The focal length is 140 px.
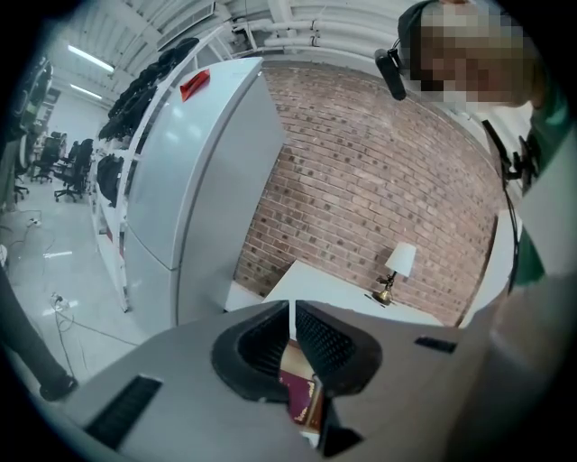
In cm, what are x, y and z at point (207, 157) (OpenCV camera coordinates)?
(-26.2, -23.6, 37.0)

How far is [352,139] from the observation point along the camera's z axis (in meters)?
0.795

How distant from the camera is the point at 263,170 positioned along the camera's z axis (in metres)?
0.751

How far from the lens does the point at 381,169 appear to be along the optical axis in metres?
0.769

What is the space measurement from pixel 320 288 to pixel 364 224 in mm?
499

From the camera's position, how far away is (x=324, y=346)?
0.067m

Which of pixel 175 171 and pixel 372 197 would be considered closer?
pixel 175 171

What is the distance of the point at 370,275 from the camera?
814 millimetres

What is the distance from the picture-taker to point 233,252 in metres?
0.803

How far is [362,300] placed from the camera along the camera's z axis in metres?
0.644

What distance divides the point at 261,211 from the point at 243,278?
531 mm

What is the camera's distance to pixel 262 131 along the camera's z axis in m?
0.570

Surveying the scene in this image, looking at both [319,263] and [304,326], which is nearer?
[304,326]

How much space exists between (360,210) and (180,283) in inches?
40.72

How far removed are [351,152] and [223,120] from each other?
2.635ft

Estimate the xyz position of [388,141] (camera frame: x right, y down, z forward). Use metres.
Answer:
(0.709, -0.640, 0.742)

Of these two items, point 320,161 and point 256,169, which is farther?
point 320,161

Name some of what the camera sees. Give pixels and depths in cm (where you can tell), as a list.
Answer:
- passport [301, 394]
- desk [334, 294]: 62.3 cm
- lamp [396, 268]: 63.2 cm
